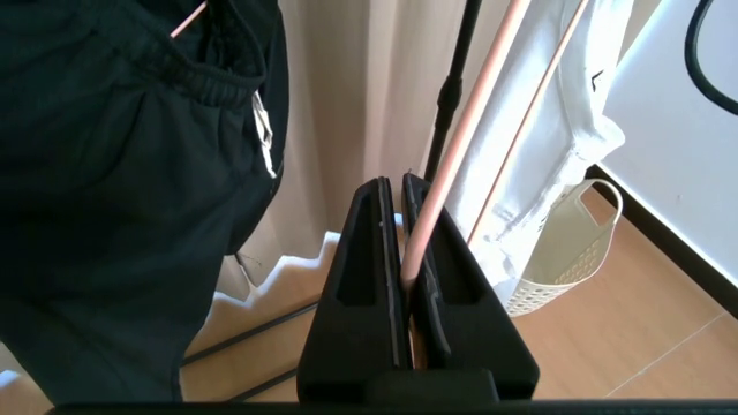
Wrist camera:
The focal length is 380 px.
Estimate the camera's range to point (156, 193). 13.6 inches
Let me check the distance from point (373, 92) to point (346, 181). 12.7 inches
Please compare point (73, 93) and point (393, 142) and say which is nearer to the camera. point (73, 93)
